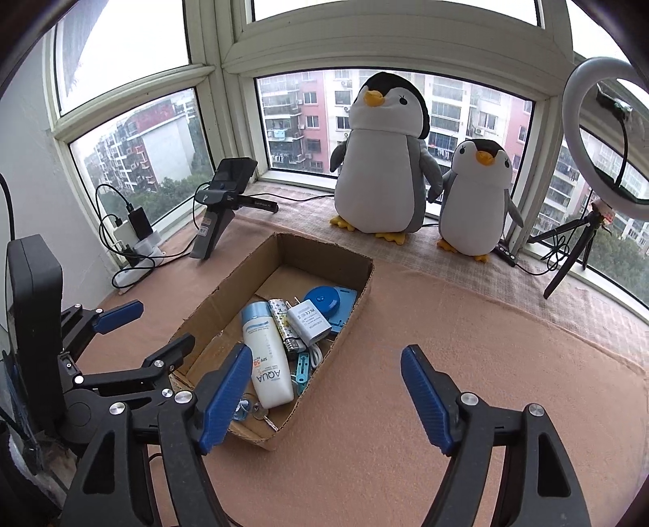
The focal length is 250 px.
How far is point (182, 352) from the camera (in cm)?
16.7
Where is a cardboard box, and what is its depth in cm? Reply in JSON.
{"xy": [287, 266], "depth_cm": 41.3}
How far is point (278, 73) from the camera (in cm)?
43.2
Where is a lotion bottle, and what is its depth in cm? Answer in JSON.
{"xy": [271, 374], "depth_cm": 25.7}
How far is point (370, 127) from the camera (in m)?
0.344
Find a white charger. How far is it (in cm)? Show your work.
Position in the image: (305, 319)
Edge pixels: (295, 306), (321, 338)
Apparent span = √((321 - 295)² + (338 - 306)²) = 41 px
Physical span ≈ 5.0 cm
Distance from the camera = focal length × physical span / apparent span = 250 × 5.0 / 41 = 30.5 cm
